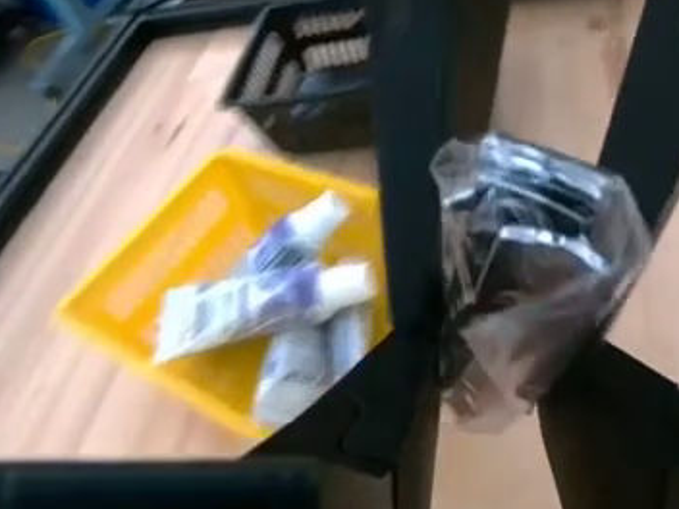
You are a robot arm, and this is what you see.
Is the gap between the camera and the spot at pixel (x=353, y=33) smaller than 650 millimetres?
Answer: yes
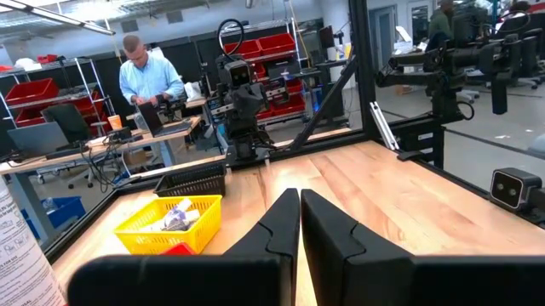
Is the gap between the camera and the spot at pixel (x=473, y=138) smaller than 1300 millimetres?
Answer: no
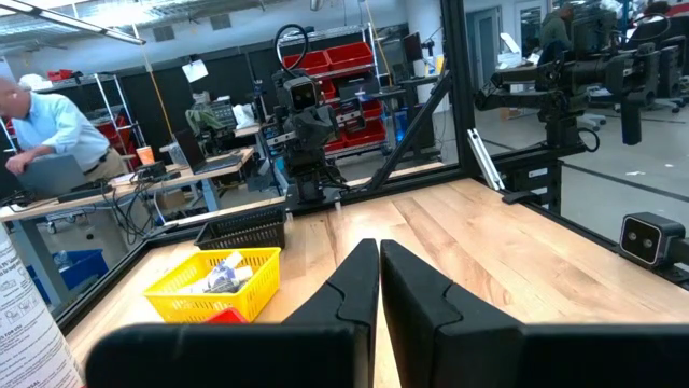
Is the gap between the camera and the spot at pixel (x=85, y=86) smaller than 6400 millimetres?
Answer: yes
